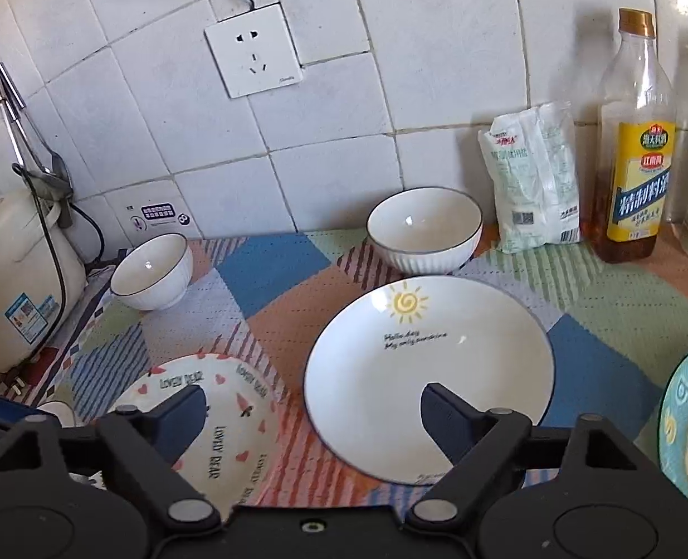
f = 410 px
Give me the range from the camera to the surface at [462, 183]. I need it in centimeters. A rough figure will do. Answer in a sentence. The surface at [462, 183] appears at a camera distance of 46 cm.
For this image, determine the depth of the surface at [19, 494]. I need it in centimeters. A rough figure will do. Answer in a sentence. The surface at [19, 494] has a depth from the camera of 5 cm.
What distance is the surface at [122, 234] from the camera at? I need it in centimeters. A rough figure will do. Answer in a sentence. The camera is separated from the surface at [122, 234] by 63 cm.
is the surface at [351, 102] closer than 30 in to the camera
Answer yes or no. yes
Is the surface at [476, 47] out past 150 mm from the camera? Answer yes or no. yes
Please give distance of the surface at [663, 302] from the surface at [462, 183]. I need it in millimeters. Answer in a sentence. In the real scene, the surface at [663, 302] and the surface at [462, 183] are separated by 264 mm, point to point.
